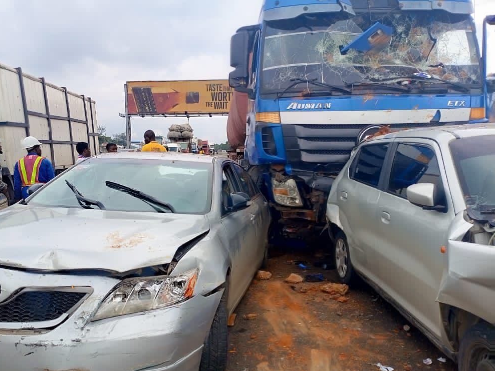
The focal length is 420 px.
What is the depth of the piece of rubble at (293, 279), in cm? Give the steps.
Edge pixels: (285, 279), (303, 279)
Real span: about 22.2 cm
Apparent span = 303 - 285 = 18 px
Distance from the camera = focal length * real span / apparent span = 420 * 22.2 / 18 = 518.0 cm
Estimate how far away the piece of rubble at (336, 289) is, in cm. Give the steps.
Edge pixels: (320, 288), (348, 289)
Real span: about 30.3 cm
Apparent span = sqrt((348 - 320)^2 + (289 - 288)^2) = 28 px
Distance from the camera = focal length * real span / apparent span = 420 * 30.3 / 28 = 454.5 cm
